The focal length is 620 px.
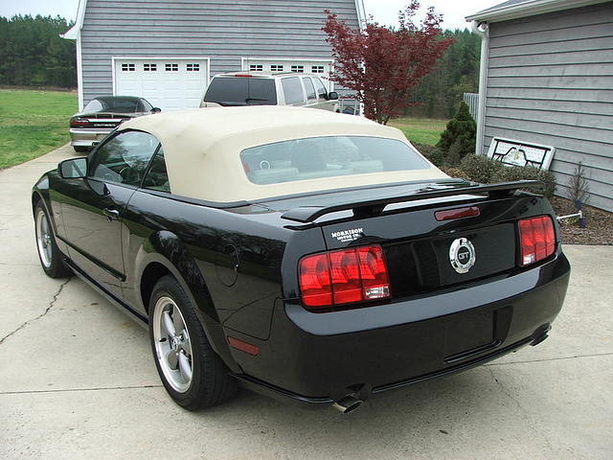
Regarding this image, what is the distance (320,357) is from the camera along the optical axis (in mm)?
2521

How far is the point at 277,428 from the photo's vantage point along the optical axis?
320 centimetres

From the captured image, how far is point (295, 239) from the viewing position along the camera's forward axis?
2.57 meters

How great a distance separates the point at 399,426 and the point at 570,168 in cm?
722

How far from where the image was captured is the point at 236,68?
2048cm

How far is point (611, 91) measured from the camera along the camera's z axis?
8.38 meters

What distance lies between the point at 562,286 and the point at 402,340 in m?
1.17

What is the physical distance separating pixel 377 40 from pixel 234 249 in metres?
10.5

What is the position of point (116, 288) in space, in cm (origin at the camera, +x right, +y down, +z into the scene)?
(-126, 39, 413)

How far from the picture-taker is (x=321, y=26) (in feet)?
67.5

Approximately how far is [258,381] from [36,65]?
8441cm

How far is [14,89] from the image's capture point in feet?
217

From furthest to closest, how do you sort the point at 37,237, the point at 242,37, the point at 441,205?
1. the point at 242,37
2. the point at 37,237
3. the point at 441,205

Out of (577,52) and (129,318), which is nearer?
(129,318)

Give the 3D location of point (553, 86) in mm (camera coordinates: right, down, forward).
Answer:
(3845, -2233, 9703)

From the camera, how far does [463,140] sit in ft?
45.3

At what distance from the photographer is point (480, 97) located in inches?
462

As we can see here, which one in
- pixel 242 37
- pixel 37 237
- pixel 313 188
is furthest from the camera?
pixel 242 37

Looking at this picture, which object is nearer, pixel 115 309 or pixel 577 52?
pixel 115 309

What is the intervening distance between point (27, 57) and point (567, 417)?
85733mm

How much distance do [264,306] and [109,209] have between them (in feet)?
5.98

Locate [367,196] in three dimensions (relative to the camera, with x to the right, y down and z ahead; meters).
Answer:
(0.32, -0.17, 3.29)
